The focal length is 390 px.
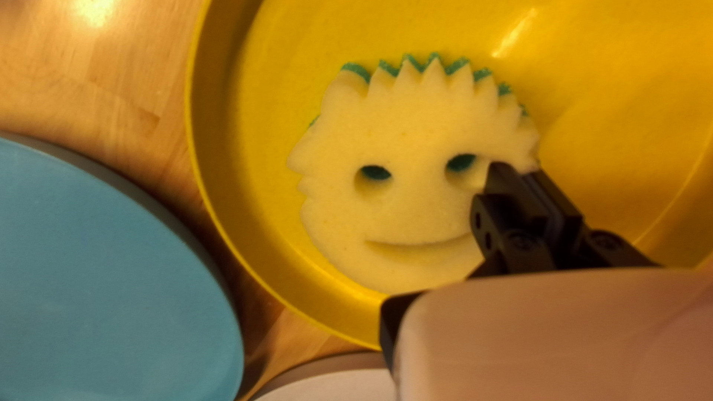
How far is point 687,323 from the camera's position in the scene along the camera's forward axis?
0.068 metres

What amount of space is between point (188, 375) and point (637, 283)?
28.2 centimetres

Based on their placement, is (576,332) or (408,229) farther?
(408,229)

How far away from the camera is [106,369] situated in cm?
27.4

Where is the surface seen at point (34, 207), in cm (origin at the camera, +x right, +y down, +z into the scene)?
(-17.1, 0.5, 21.2)

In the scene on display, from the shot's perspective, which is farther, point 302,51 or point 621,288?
point 302,51

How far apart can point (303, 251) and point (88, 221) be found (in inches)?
4.65

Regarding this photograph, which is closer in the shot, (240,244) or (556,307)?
(556,307)

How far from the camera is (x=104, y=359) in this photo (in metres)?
0.269

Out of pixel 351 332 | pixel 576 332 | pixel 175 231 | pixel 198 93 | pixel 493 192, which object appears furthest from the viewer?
pixel 351 332

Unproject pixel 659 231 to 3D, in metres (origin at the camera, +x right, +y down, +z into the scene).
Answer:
(0.155, 0.016, 0.200)

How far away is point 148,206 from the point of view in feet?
0.626

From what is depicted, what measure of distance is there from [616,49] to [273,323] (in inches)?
9.13

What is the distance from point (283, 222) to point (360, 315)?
6.8cm

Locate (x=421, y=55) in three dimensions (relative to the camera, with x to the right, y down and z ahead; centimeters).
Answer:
(2.9, -6.1, 16.9)

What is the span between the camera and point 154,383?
0.279m

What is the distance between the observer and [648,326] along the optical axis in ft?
0.221

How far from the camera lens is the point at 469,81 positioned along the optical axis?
0.138m

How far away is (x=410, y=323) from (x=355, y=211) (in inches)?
3.64

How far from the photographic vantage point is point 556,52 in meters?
0.168

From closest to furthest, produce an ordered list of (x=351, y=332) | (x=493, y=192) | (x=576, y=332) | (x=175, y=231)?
(x=576, y=332) → (x=493, y=192) → (x=175, y=231) → (x=351, y=332)

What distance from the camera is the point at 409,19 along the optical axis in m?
0.163

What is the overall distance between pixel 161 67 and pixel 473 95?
13.5 centimetres
